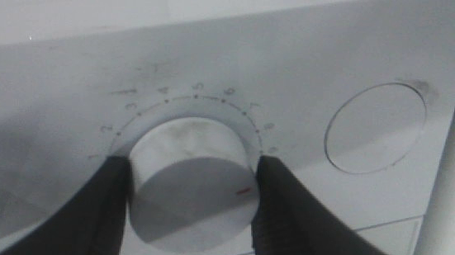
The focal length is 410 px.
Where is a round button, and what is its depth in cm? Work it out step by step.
Location: (376, 128)
Edge pixels: (329, 160), (422, 97)
Size in the image = sqrt((422 - 329)^2 + (160 - 97)^2) = 112 px
Physical size: about 3.5 cm
Distance = focal length * physical size / size in the image = 410 * 3.5 / 112 = 12.8 cm
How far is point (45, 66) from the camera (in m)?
0.10
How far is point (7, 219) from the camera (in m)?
0.12
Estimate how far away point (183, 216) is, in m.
0.11
